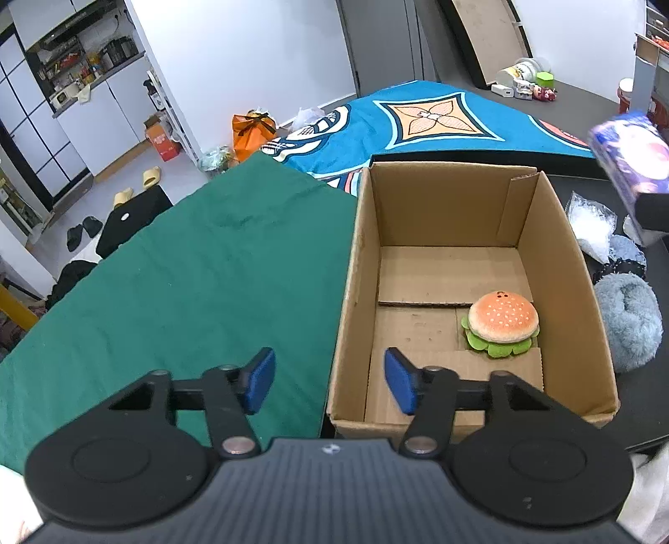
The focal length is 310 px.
[request] Which is farther away in this picture, the spot at [418, 268] or the spot at [475, 369]?
[reply] spot at [418, 268]
[request] In this picture, how far from the camera is the spot at [240, 175]? Measure in inches. Leave out the unit.
[reply] 18.3
[request] What is the distance between the camera and the spot at [245, 144]? Measure in inches. Leave out the unit.
[reply] 45.4
[request] Work out whether the spot at [257, 101] or the spot at [278, 337] is the more distant one.
[reply] spot at [257, 101]
[request] Tell me the distance from the viewpoint to the spot at [488, 396]. Measure in inches. Leave out the unit.
[reply] 3.1
[request] The spot at [488, 396] is how far from the spot at [240, 175]? Measure in inches. Leave out the unit.
[reply] 18.7
